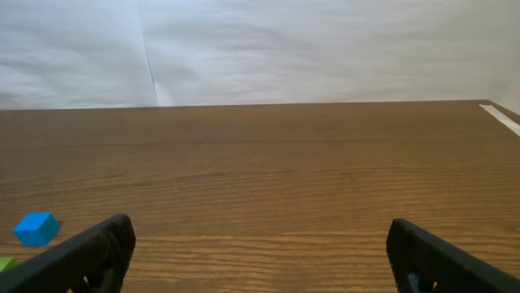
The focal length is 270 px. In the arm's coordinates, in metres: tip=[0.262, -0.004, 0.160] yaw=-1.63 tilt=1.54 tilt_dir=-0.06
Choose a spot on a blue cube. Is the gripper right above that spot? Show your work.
Blue cube: at (36, 229)
Where the gripper would land: below the picture
Offset right in the picture ≈ -0.251 m
Offset up in the picture ≈ 0.133 m
Picture right, in the arm's axes = (cos(yaw), sin(yaw)) = (cos(-1.63), sin(-1.63)) = (-0.059, -0.998)
Picture up, in the arm's axes = (-sin(yaw), cos(yaw)) = (0.998, -0.059)
Move = offset right × picture right + offset up × picture up = -0.251 × (-0.059, -0.998) + 0.133 × (0.998, -0.059) = (0.148, 0.243) m
Goal = tip + move = (0.262, -0.004) + (0.148, 0.243) = (0.410, 0.239) m
Length of the move = √(0.148² + 0.243²) = 0.285 m
Lined up (within 0.02 m)? 0.285 ≥ 0.02, so no
